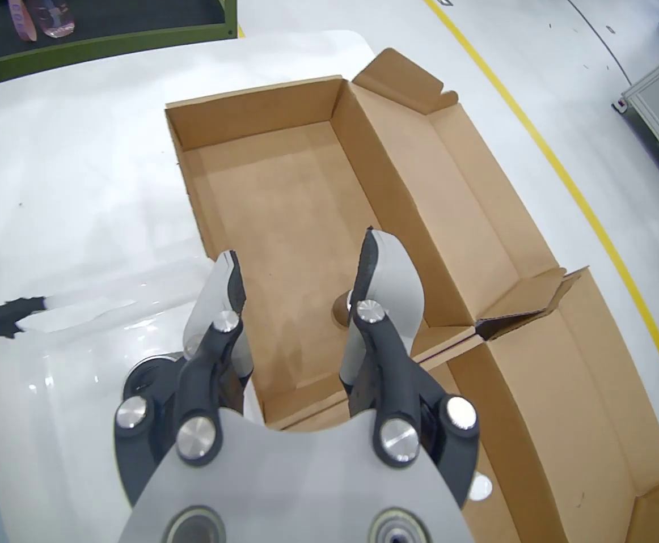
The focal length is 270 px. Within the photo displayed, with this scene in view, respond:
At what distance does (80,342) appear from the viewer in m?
0.242

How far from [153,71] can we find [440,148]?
0.439 m

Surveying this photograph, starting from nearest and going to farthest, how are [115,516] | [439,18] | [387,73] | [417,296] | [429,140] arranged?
[417,296] → [115,516] → [387,73] → [429,140] → [439,18]

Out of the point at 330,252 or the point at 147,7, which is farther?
the point at 147,7

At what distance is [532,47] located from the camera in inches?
73.71

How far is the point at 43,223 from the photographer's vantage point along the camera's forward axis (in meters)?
0.258

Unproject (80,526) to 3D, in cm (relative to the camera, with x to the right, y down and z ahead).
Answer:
(-21.7, 22.7, 20.9)

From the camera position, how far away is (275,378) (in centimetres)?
27.5

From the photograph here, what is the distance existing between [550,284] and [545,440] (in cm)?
16.7

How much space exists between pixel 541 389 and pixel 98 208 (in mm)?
517

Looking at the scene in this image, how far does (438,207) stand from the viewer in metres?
0.314

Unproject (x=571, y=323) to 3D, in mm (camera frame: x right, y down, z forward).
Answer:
(338, 74, 388)

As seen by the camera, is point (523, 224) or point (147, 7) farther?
point (147, 7)

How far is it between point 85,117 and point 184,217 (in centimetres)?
19.5

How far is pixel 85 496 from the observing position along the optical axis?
0.216m

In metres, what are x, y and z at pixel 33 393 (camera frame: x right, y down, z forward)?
(-0.276, 0.116, 0.222)

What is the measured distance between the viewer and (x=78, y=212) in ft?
0.886

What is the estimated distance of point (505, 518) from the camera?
0.977 feet

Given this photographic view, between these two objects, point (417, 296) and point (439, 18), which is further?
point (439, 18)

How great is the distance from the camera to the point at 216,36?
1.875 feet

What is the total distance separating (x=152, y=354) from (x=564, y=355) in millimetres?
478

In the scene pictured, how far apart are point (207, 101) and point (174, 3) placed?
27.58 inches

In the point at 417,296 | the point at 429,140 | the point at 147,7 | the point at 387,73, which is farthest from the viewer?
the point at 147,7
